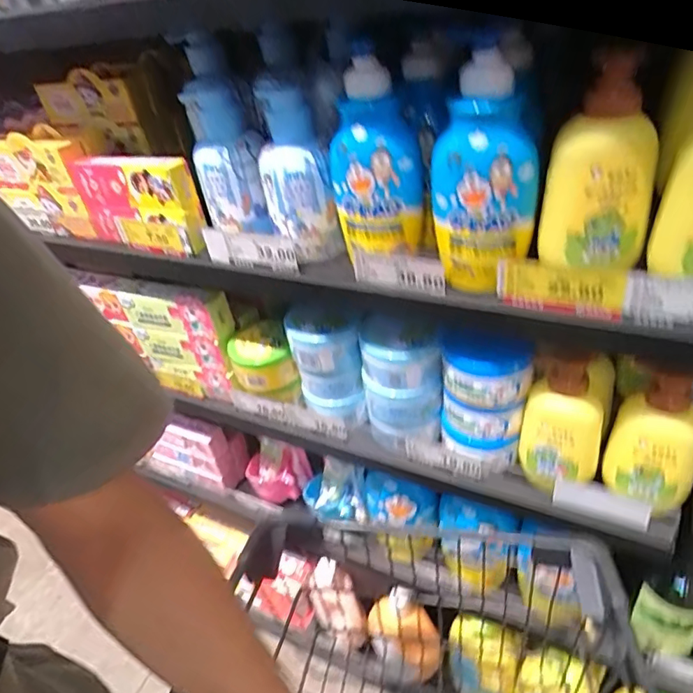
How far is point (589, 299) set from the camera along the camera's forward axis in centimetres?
41.2

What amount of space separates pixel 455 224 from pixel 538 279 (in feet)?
0.26

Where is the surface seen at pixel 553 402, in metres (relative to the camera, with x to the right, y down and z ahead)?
(0.202, 0.055, 0.511)

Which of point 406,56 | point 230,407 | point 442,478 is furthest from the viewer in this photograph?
point 230,407

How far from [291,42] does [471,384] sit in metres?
0.41

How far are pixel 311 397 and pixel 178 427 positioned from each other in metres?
0.34

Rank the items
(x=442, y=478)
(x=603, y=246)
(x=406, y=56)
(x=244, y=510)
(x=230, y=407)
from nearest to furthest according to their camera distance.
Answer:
(x=603, y=246) → (x=406, y=56) → (x=442, y=478) → (x=230, y=407) → (x=244, y=510)

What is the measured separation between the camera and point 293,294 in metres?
0.57

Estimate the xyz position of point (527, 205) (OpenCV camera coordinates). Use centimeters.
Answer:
(14.1, -11.0, 41.0)

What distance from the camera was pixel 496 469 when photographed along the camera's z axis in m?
0.59

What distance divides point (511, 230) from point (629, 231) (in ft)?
0.30

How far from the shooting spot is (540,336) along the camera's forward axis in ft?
1.46

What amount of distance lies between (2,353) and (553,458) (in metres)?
0.49

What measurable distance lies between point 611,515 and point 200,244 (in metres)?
0.52

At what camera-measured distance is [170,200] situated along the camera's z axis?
1.841 ft

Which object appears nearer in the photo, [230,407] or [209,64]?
[209,64]

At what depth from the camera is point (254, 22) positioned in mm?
563

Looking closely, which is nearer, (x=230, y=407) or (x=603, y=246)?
(x=603, y=246)

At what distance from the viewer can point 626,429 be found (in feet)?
1.65

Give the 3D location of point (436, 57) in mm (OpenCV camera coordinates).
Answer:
(69, -223, 405)

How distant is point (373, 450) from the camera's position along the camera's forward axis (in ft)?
2.16

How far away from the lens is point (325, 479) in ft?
2.79

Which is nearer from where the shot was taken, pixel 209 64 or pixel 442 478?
pixel 209 64
